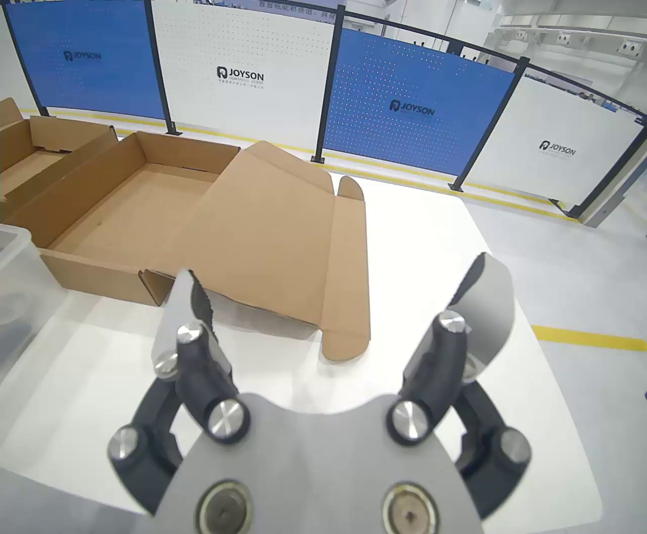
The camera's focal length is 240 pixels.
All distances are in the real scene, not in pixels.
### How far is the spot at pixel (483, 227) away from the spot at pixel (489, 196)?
around 0.66 metres

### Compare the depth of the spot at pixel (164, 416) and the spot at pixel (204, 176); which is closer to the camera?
the spot at pixel (164, 416)

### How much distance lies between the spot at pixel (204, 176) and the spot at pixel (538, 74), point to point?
around 2.93 metres

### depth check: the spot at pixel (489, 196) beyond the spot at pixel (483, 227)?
yes

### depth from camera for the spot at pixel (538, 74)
around 1.93 metres

